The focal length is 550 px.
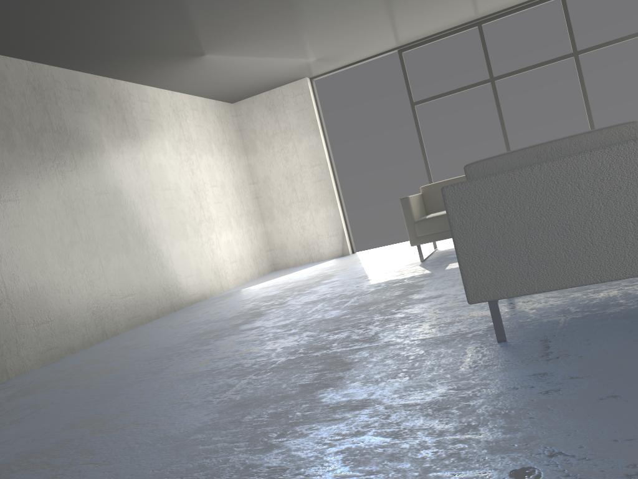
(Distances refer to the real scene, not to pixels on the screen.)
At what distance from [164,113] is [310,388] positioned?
16.9 feet

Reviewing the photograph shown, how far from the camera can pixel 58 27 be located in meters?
4.25

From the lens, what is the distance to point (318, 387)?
199 centimetres

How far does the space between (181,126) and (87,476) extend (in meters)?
5.50

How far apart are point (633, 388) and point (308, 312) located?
8.18 ft

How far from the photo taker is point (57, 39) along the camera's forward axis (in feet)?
14.7

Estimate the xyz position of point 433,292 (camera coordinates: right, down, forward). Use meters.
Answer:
(0.68, 0.31, 3.29)

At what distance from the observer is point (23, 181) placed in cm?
444

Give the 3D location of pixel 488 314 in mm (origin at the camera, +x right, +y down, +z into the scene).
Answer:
(745, 331, 2433)

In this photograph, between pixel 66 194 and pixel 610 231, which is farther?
pixel 66 194

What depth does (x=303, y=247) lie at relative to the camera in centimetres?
786

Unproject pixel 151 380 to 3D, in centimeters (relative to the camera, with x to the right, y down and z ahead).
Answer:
(-85, 71, 278)

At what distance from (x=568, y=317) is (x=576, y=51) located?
5477 millimetres

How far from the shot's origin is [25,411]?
2792 millimetres

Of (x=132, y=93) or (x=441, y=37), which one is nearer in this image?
(x=132, y=93)

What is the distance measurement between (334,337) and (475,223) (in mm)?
1070

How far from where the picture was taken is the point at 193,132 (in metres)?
6.88

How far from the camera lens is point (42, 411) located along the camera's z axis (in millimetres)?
2685

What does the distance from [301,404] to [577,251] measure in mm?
1053

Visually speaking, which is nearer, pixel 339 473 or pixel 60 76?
pixel 339 473

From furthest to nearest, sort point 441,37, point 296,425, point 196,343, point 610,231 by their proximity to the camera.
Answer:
point 441,37 → point 196,343 → point 610,231 → point 296,425

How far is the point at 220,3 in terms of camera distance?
14.9ft

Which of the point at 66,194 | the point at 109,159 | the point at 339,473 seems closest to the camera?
the point at 339,473
